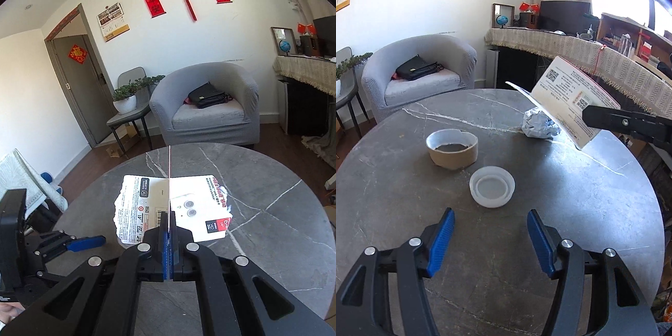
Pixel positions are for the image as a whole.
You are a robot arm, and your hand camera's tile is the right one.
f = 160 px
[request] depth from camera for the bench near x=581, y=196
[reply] Approximately 155 mm
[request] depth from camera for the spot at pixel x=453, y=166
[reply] Approximately 156 mm
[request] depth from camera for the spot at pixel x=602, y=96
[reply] Approximately 104 mm
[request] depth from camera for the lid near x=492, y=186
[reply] Approximately 146 mm
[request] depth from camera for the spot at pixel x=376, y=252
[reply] Approximately 54 mm
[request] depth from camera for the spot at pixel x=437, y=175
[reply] Approximately 153 mm
